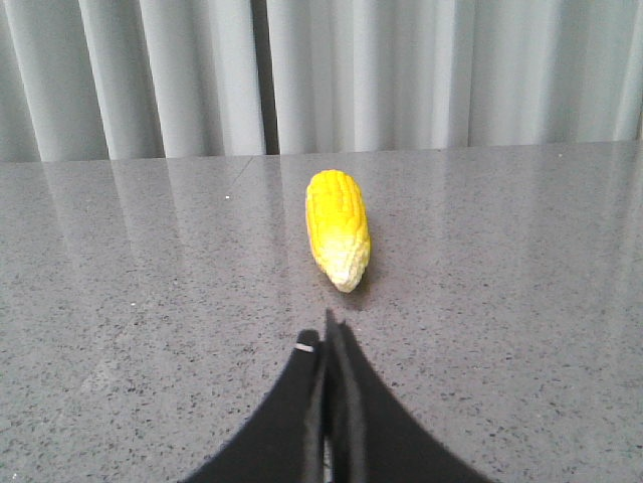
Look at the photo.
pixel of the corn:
(340, 226)
